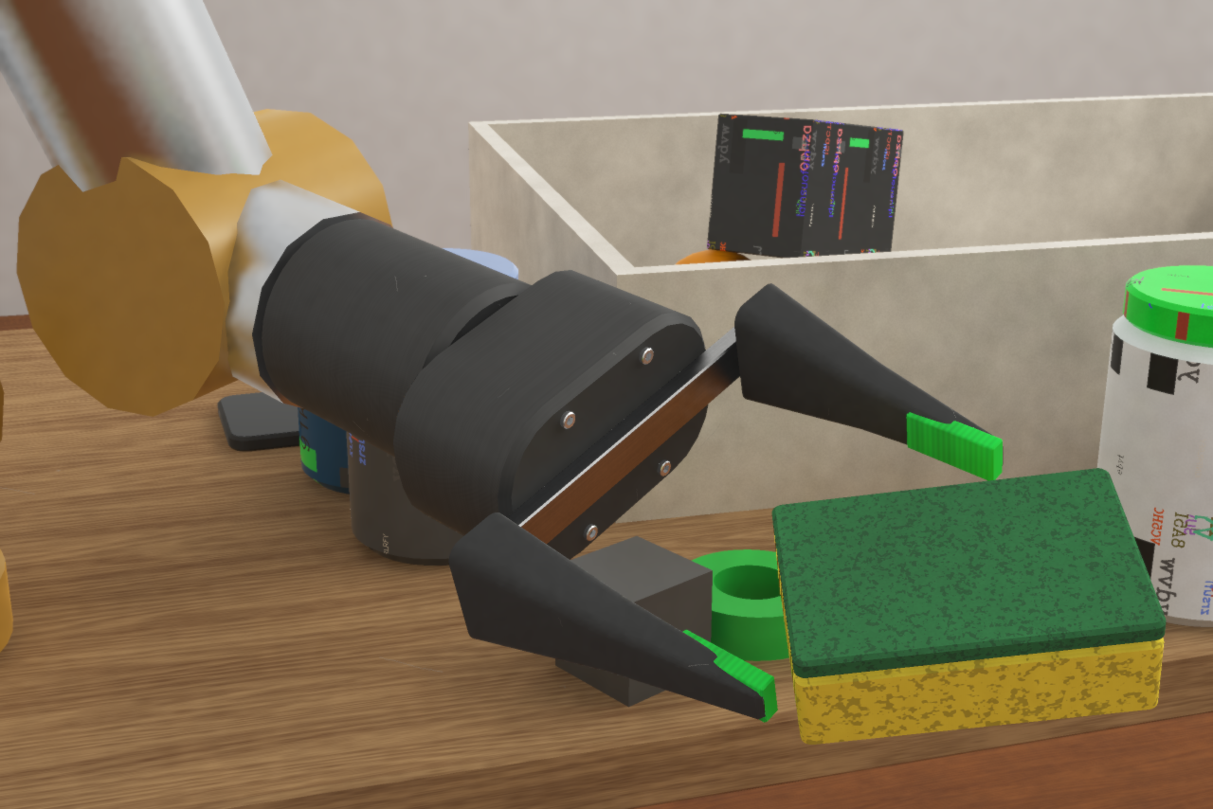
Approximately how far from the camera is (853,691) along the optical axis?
1.290 feet

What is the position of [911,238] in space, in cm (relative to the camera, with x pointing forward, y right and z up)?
(119.1, 22.0, 12.0)

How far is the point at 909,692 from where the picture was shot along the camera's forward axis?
39.4 cm

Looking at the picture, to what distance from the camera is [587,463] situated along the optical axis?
0.468 meters

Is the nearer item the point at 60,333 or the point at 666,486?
the point at 60,333

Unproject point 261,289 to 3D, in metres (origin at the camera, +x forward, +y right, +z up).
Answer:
(0.528, -0.111, 0.037)

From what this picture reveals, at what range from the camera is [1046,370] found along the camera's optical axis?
800 millimetres

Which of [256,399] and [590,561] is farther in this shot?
[256,399]

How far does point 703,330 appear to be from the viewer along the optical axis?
0.749 m

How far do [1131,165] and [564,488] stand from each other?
2.873 ft

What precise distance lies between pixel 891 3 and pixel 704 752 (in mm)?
3428

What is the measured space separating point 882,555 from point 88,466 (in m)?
0.539

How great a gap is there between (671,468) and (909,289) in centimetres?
29.5

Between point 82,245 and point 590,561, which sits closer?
point 82,245

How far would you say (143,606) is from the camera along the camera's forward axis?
68.8 cm

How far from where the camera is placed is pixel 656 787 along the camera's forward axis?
1.965ft

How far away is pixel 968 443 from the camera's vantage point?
45.4 cm

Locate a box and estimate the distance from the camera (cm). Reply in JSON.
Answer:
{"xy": [803, 187], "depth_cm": 90.5}
